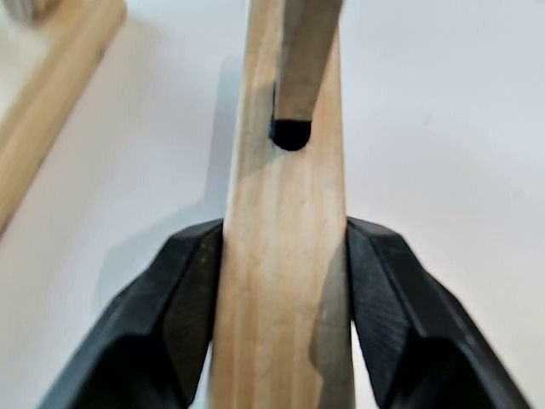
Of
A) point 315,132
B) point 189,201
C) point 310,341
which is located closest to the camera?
point 310,341

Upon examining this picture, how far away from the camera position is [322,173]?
93 mm

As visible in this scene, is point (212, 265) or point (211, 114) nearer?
point (212, 265)

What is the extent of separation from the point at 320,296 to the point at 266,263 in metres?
0.02

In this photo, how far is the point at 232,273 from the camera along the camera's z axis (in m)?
0.08

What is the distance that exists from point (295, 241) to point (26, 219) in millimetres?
122

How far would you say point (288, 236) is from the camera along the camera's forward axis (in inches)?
3.39

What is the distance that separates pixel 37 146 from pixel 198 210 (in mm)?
84

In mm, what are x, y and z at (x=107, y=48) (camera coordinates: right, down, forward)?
(-109, -109, 166)

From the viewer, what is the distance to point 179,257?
0.215ft

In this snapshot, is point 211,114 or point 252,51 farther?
point 211,114

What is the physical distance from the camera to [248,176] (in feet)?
0.30

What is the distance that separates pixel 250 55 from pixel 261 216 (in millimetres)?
71

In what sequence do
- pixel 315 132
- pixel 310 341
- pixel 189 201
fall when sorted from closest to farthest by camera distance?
pixel 310 341, pixel 315 132, pixel 189 201

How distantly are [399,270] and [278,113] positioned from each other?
59mm

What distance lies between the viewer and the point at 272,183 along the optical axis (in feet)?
0.30

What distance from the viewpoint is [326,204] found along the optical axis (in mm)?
90

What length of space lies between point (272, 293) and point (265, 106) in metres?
0.07

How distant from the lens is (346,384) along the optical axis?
72 mm

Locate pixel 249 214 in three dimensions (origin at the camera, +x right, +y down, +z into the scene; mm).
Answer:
(-9, -1, 88)

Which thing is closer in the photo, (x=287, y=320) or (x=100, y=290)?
(x=287, y=320)

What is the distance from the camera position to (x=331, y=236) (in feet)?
0.28

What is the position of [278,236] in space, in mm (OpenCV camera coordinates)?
(0, 7, 86)
